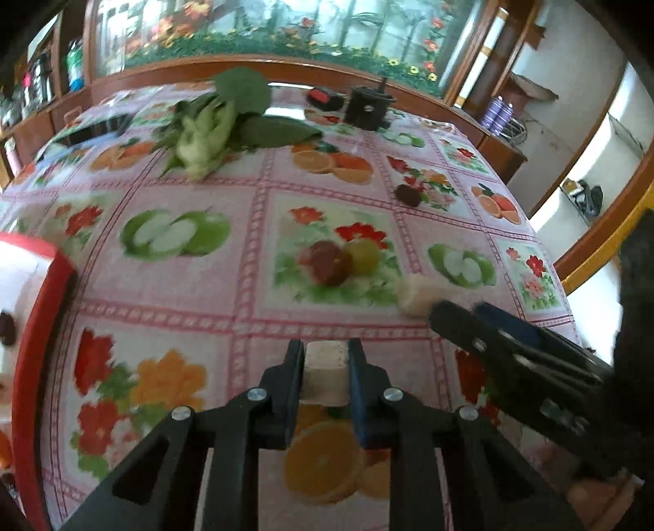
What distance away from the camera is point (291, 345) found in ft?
0.365

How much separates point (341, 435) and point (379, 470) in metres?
0.030

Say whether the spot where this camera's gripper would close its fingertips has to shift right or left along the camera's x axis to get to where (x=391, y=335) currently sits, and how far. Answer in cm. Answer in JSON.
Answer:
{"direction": "right", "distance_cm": 4.2}

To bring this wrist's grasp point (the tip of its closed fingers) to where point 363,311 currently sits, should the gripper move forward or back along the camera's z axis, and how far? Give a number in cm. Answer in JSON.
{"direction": "forward", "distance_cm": 2.0}

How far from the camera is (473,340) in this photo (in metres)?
0.103

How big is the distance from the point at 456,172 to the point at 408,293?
10.60 inches

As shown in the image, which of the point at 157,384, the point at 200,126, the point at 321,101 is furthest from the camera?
the point at 321,101

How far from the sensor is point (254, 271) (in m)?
0.148

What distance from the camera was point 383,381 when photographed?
0.086m

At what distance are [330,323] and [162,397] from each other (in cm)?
10.1

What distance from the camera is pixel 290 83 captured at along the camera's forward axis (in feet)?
2.616

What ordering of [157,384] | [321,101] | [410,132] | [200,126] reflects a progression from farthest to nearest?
[410,132], [321,101], [200,126], [157,384]

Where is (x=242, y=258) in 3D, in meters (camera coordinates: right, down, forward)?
(-0.050, -0.014, 0.150)

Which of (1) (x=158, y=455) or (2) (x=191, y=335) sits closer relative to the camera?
(1) (x=158, y=455)

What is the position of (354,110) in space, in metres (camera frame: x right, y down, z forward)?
(0.044, -0.247, 0.301)

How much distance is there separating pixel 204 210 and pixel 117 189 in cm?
10.2

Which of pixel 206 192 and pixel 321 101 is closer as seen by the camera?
pixel 206 192

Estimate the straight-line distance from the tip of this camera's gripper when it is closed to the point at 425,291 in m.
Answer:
0.068

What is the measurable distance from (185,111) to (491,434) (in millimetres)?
306

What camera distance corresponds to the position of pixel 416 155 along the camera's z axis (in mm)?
305

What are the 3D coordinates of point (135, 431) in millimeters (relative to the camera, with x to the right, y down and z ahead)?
(-93, 75, 82)

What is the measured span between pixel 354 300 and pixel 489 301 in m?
0.130

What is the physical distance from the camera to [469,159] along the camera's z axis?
342mm

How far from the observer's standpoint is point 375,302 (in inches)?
6.15

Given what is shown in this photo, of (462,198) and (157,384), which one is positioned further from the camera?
(462,198)

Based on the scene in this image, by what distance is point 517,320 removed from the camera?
13.7 cm

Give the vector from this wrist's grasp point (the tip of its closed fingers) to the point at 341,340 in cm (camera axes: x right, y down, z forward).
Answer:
(1.0, -0.2, 0.7)
